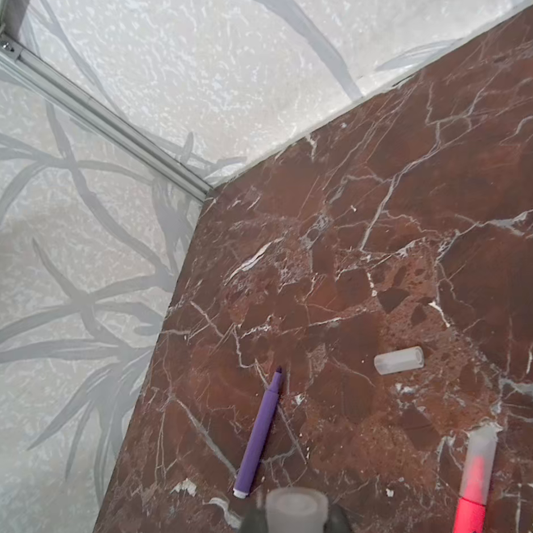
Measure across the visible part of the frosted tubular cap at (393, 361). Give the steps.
Physical size ≈ 3.8 cm
Endpoints: (375, 366), (423, 355)
Size in pixels = √((423 - 375)² + (366 - 355)²) = 49 px
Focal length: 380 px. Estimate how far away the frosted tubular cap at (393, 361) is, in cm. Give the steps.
Distance from the camera = focal length · physical size / size in pixels = 380 · 3.8 / 49 = 29.5 cm
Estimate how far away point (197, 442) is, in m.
0.471
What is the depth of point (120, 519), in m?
0.533
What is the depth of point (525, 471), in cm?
22.6
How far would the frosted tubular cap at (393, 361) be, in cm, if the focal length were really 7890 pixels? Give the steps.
Distance from the camera = focal length · physical size / size in pixels = 7890 · 3.8 / 49 = 611.9 cm
